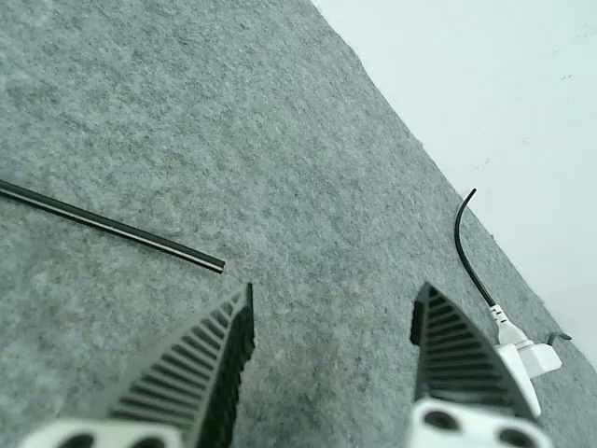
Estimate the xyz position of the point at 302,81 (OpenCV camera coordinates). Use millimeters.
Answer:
(4, -110, 323)

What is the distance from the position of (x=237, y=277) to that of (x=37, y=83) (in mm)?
121

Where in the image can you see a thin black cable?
(113,225)

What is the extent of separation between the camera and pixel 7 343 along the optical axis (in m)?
0.134

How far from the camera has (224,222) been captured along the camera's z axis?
8.39 inches

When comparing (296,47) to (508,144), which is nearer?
(296,47)

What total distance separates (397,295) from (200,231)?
0.153 m

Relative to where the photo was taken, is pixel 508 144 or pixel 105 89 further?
pixel 508 144

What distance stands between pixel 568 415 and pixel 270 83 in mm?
396

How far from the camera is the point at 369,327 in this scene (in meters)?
0.254

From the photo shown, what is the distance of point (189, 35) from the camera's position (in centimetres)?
25.8

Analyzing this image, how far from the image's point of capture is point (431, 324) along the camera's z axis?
0.349 ft

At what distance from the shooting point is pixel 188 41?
0.254 meters

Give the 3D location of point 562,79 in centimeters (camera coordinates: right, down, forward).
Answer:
(22.7, -12.4, 35.9)

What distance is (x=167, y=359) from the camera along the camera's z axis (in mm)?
89

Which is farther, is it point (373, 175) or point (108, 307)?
point (373, 175)

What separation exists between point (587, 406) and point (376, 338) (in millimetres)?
325

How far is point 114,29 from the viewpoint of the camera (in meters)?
0.220
